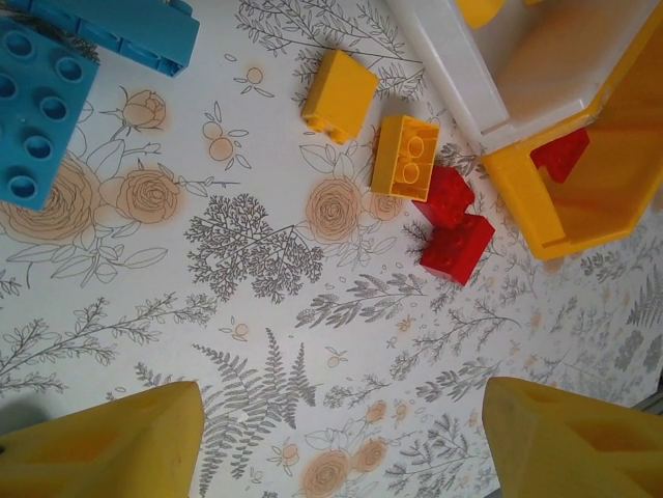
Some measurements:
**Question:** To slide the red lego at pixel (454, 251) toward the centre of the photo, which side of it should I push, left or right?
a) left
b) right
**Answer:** b) right

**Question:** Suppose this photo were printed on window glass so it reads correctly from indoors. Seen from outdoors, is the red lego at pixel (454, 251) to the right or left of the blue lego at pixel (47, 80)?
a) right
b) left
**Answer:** b) left

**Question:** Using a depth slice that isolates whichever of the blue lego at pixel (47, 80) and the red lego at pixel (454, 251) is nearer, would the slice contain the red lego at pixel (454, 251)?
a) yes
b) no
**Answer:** b) no

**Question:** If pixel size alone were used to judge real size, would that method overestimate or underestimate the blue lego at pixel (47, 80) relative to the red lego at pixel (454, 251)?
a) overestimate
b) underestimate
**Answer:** a) overestimate

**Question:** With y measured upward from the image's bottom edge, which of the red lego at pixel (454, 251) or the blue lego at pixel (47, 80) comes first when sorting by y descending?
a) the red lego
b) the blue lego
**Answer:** b) the blue lego

